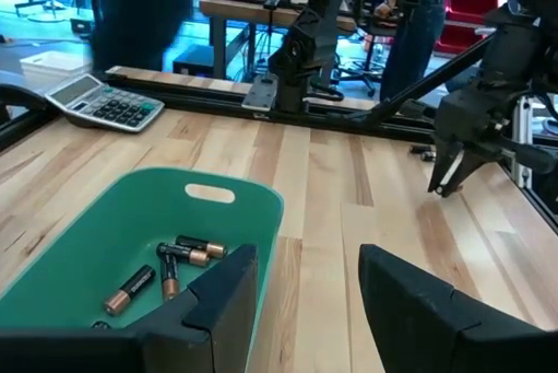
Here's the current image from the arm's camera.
- Operator question: is the silver-and-black AA battery at (135, 284) to the gripper's left in this view? (yes/no)
- yes
- Wrist camera view: which way, up or down, to aim the gripper at the silver-and-black AA battery at (135, 284)?
- down
